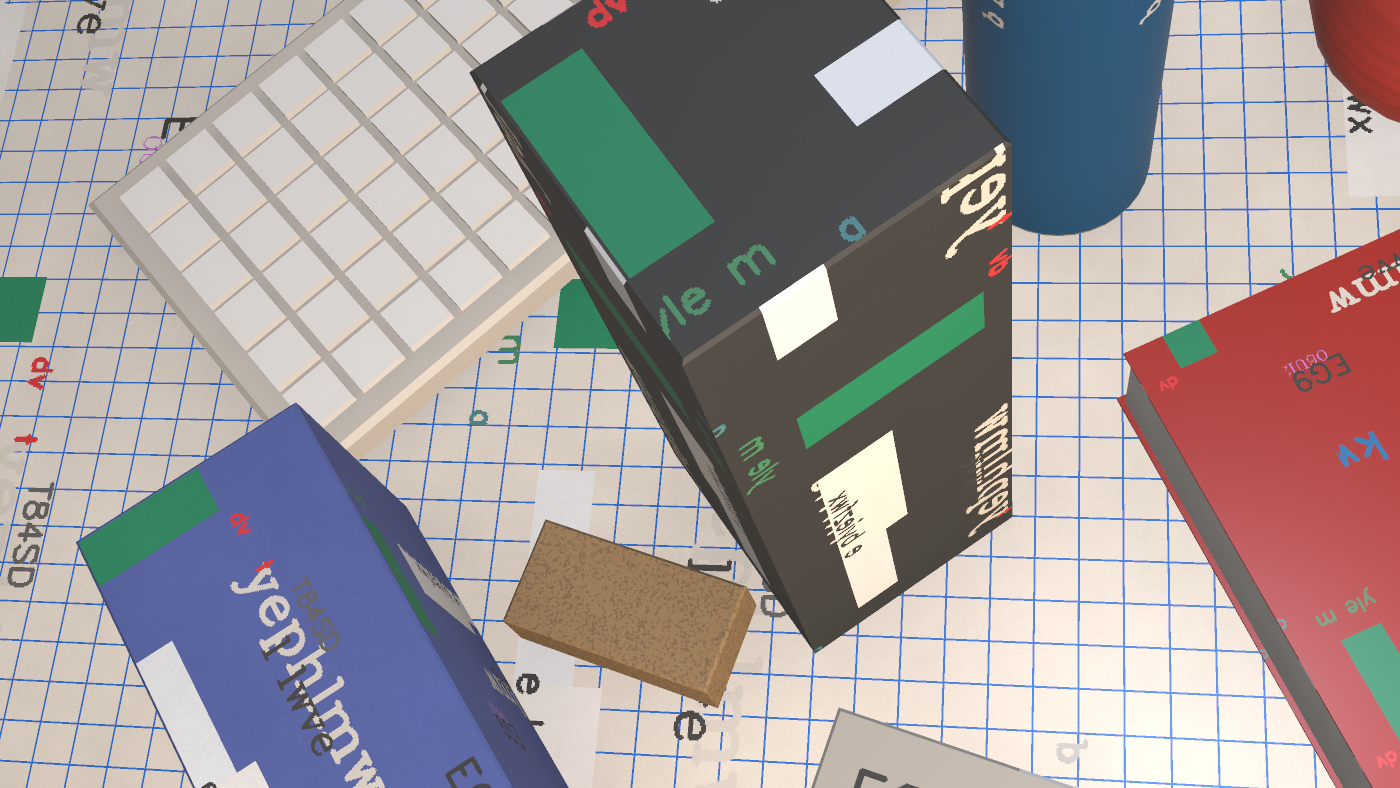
The estimated distance from the surface at column 1329, row 566 to the box at column 788, row 271 is 21.2 centimeters.
The offset in depth of the surface at column 280, row 71 relative to the box at column 788, row 271 is 27.4 centimeters.
The picture puts the surface at column 1350, row 664 at a depth of 42.3 centimeters.
Between the surface at column 872, row 445 and the surface at column 1329, row 566, the one lying at greater depth is the surface at column 1329, row 566.
